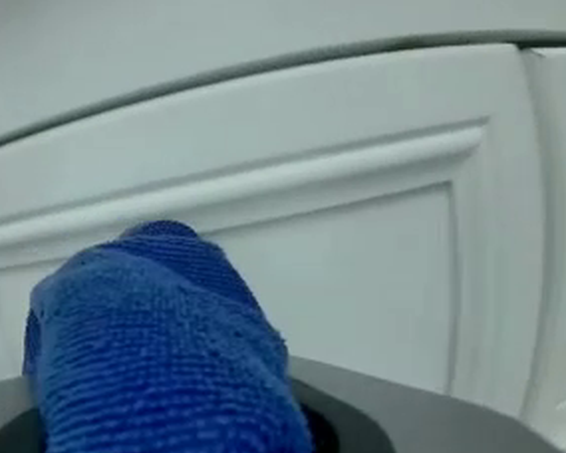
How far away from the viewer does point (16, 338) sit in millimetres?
90

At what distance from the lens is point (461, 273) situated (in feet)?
0.379

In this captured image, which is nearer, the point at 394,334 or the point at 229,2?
the point at 229,2

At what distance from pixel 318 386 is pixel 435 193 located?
0.076 meters

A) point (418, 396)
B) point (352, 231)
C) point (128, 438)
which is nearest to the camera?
point (128, 438)

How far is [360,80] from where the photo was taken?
0.319 feet

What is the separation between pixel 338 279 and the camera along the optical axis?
0.354ft

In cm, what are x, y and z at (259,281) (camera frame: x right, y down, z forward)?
(-0.8, 1.9, 10.3)

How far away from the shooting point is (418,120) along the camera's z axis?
0.337 feet

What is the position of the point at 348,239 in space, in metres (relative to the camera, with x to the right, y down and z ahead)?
(0.023, 0.005, 0.106)

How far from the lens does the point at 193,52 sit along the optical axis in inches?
3.41

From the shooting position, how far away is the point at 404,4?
0.096 metres

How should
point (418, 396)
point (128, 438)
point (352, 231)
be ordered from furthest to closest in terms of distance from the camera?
point (352, 231) → point (418, 396) → point (128, 438)

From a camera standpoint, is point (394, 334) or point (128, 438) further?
point (394, 334)

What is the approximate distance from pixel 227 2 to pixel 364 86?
0.181ft

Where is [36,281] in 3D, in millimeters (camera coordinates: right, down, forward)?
(-91, 24, 89)

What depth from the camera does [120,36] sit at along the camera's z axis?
81 millimetres

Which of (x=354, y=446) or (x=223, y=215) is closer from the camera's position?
(x=354, y=446)

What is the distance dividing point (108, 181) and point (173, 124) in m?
0.030

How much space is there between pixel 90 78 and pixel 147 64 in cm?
2.2

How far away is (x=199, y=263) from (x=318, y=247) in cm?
4.4

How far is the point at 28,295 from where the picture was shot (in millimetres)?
89
